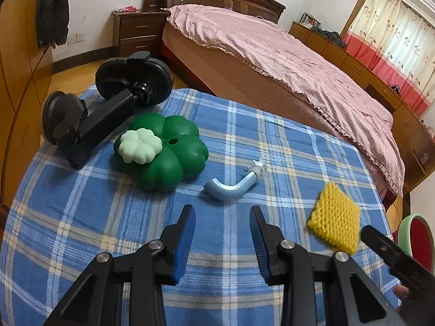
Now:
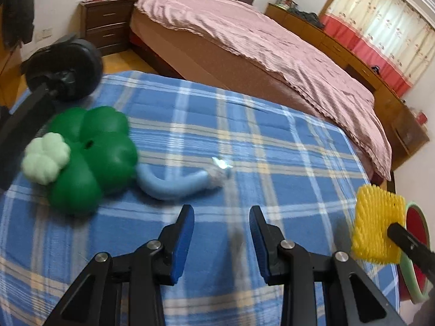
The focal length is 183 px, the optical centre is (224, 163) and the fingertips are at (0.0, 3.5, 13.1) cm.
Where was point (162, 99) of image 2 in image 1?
[215, 114]
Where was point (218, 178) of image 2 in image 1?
[261, 175]
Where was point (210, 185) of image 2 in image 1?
[257, 181]
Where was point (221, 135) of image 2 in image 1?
[261, 145]
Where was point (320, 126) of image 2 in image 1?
[336, 143]
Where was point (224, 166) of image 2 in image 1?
[263, 167]
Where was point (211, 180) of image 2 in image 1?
[257, 177]
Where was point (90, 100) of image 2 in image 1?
[158, 108]
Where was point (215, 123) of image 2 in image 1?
[257, 137]
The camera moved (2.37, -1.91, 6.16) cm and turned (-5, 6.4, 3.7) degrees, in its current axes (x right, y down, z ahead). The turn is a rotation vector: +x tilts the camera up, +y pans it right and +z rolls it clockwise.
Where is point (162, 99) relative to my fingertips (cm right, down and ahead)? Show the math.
In image 1: (215, 114)
Lens distortion: too large to triangulate
Estimated depth ≈ 18.5 cm
Right of the camera ≈ -6.9 cm
Down from the camera ≈ -7.1 cm
From the fingertips = (right, down, depth) − fingertips = (-6.9, -7.1, 18.5) − (0.0, 3.5, 13.1) = (-6.9, -10.6, 5.4) cm
Would the fingertips close on that exact spot? no
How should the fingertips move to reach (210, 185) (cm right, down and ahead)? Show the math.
In image 1: (257, 181)
Lens distortion: small
Corrected for the turn = (257, 181) rotated by (5, -6.4, -3.7) degrees = (237, 163)
Shift in x = 237 − 210 = 27 px
Pixels from centre = 237 − 224 = 13 px
Depth = (focal length × move right − pixels from centre × move ahead) / shift = (183 × 2.37 − 13 × 6.16) / 27 = (433.71 − 80.08) / 27 = 353.63 / 27 = 13.1 cm
Right of the camera = (x − centre x) × depth / focal length = (210 − 224) × 13.1 / 183 = -1.0 cm
Down from the camera = (y − centre y) × depth / focal length = (185 − 163) × 13.1 / 183 = 1.6 cm
From the fingertips = (right, down, depth) − fingertips = (-1.0, 1.6, 13.1) − (0.0, 3.5, 13.1) = (-1.0, -1.9, 0.0) cm
Would the fingertips close on that exact spot? maybe
